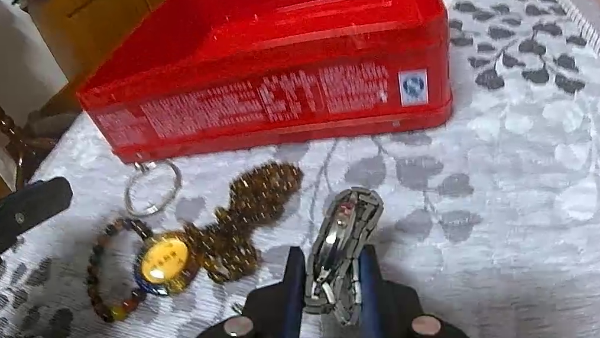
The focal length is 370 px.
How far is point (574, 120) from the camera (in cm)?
18.3
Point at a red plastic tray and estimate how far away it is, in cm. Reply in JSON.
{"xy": [328, 39], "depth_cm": 16.7}
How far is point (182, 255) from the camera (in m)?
0.171
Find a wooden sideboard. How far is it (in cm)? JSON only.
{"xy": [88, 7], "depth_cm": 115.9}
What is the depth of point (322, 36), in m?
0.168
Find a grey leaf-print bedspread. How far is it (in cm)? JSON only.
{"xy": [568, 215], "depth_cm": 14.7}
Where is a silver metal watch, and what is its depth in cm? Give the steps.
Position in the image: (331, 290)
Endpoints: (328, 312), (356, 187)
Size in the image = √((356 - 328)² + (312 - 187)²) = 128 px
Real size ≈ 4.7 cm
Distance from the camera = focal length × real size / size in the image = 370 × 4.7 / 128 = 13.6 cm
